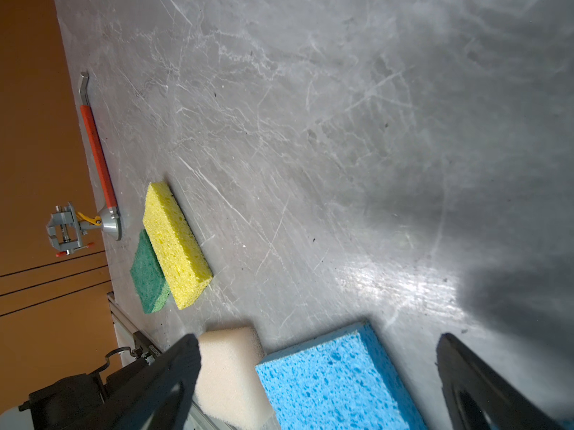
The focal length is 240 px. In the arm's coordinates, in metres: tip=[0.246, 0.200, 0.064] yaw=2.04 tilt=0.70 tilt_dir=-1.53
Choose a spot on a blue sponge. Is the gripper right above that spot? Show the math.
Blue sponge: pixel (331, 382)
Going straight down, the gripper lands at: (378, 290)
Gap right in the picture ≈ -0.023 m
Gap up in the picture ≈ -0.060 m
Picture right, in the arm's axes = (cos(yaw), sin(yaw)) = (cos(2.04), sin(2.04)) = (-0.452, 0.892)
Picture up, in the arm's axes = (-sin(yaw), cos(yaw)) = (-0.892, -0.452)
Move = gap right × picture right + gap up × picture up = -0.023 × (-0.452, 0.892) + (-0.060) × (-0.892, -0.452) = (0.064, 0.007) m
Goal = tip + move = (0.246, 0.200) + (0.064, 0.007) = (0.310, 0.207) m
Distance to move = √(0.064² + 0.007²) = 0.064 m
Lined up (within 0.02 m)? 0.064 ≥ 0.02, so no
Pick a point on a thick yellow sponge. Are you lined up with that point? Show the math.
Thick yellow sponge: pixel (185, 267)
Going straight down, the gripper lands at: (378, 290)
Gap right in the picture ≈ -0.205 m
Gap up in the picture ≈ -0.036 m, ignoring height (the point only appears above the landing spot because of the viewpoint)
Picture right, in the arm's axes = (cos(yaw), sin(yaw)) = (cos(2.04), sin(2.04)) = (-0.452, 0.892)
Picture up, in the arm's axes = (-sin(yaw), cos(yaw)) = (-0.892, -0.452)
Move = gap right × picture right + gap up × picture up = -0.205 × (-0.452, 0.892) + (-0.036) × (-0.892, -0.452) = (0.125, -0.167) m
Goal = tip + move = (0.246, 0.200) + (0.125, -0.167) = (0.371, 0.033) m
Distance to move = √(0.125² + (-0.167)²) = 0.209 m
Lined up (within 0.02 m)? 0.209 ≥ 0.02, so no
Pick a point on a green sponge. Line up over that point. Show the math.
Green sponge: pixel (151, 285)
Going straight down, the gripper lands at: (378, 290)
Gap right in the picture ≈ -0.302 m
Gap up in the picture ≈ -0.086 m, ignoring height (the point only appears above the landing spot because of the viewpoint)
Picture right, in the arm's axes = (cos(yaw), sin(yaw)) = (cos(2.04), sin(2.04)) = (-0.452, 0.892)
Picture up, in the arm's axes = (-sin(yaw), cos(yaw)) = (-0.892, -0.452)
Move = gap right × picture right + gap up × picture up = -0.302 × (-0.452, 0.892) + (-0.086) × (-0.892, -0.452) = (0.213, -0.231) m
Goal = tip + move = (0.246, 0.200) + (0.213, -0.231) = (0.459, -0.031) m
Distance to move = √(0.213² + (-0.231)²) = 0.314 m
Lined up already (within 0.02 m)? 0.314 ≥ 0.02, so no
